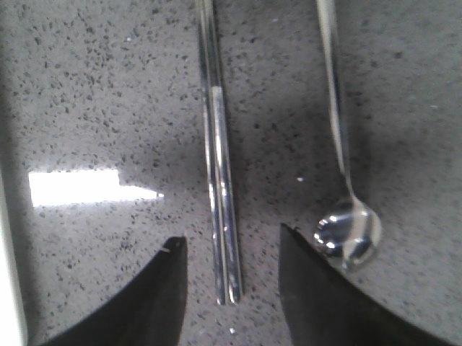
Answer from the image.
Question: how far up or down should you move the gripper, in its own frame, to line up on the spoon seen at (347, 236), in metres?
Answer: 0.032 down

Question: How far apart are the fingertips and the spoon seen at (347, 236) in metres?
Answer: 0.097

